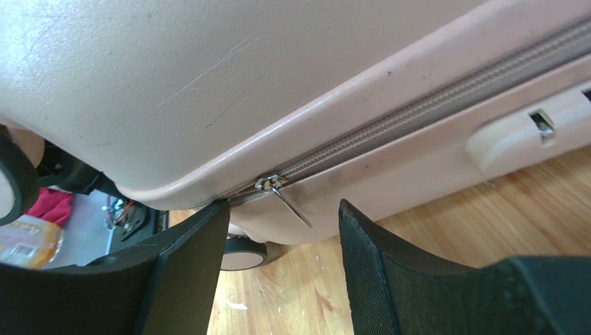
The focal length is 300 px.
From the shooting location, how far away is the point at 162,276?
0.243 ft

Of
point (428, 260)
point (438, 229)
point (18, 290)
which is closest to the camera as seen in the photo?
point (18, 290)

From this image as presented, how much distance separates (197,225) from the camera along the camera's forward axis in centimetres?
10.6

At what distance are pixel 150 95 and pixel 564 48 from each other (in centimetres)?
14.6

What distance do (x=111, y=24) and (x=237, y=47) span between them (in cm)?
3.7

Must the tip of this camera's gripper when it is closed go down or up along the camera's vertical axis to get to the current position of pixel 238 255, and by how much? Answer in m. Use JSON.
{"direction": "down", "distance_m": 0.052}

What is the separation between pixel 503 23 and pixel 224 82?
9.2 centimetres

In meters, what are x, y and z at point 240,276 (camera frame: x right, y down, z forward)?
(-0.052, 0.111, 0.301)

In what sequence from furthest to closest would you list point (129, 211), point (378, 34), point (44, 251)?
point (44, 251) > point (129, 211) > point (378, 34)

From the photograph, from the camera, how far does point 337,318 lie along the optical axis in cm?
22.2

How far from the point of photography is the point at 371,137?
0.418 feet

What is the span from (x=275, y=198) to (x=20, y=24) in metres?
0.112

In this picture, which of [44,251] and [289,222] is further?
[44,251]

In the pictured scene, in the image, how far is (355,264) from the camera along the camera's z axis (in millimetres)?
103

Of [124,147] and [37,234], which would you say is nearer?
[124,147]

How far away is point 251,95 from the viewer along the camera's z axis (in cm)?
10.7

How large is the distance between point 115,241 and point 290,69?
52.7cm

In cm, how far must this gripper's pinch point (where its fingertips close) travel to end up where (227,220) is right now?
2.7

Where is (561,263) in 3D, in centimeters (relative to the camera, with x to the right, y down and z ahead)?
(3.0, 1.1, 3.3)

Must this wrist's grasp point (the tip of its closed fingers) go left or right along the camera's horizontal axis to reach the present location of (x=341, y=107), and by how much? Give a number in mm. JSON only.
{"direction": "right", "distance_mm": 24}

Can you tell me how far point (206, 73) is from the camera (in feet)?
0.327

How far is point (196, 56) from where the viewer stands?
0.095m

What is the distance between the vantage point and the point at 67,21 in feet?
0.284

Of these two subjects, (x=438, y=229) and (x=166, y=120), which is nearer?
(x=166, y=120)

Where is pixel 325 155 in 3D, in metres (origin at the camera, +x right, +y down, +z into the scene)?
(0.014, -0.005, 0.132)

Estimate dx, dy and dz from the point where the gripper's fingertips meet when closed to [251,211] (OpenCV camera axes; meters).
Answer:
(-0.016, 0.005, 0.010)

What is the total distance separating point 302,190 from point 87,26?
0.343ft
